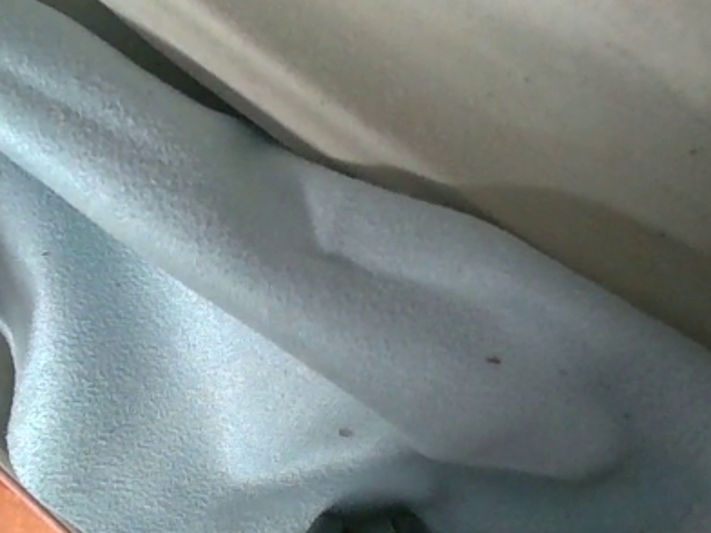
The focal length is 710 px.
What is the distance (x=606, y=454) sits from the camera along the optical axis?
7.1cm

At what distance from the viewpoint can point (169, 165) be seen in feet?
0.247

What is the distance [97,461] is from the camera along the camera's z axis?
0.095 m

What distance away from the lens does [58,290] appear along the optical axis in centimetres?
9.4

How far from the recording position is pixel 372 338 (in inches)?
2.78

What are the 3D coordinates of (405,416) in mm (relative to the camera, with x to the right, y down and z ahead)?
(5, 16, 74)

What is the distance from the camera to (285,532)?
0.301ft

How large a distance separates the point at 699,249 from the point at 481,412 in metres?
0.031

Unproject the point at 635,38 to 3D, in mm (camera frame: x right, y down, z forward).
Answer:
(30, -25, 78)

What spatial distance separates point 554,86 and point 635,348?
3.2cm

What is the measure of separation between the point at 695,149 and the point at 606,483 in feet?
0.122

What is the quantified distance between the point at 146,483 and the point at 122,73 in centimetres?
5.4

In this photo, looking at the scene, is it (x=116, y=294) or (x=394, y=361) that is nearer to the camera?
(x=394, y=361)

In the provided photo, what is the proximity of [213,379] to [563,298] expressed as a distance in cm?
4.9

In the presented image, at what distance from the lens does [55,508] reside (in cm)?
9.5

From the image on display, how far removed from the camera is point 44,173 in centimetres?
7.8

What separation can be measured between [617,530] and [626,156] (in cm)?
4.1

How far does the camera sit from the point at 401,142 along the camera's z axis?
3.44 inches

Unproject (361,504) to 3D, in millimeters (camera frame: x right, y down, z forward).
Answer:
(1, 30, 89)

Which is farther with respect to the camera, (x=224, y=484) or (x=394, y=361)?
(x=224, y=484)
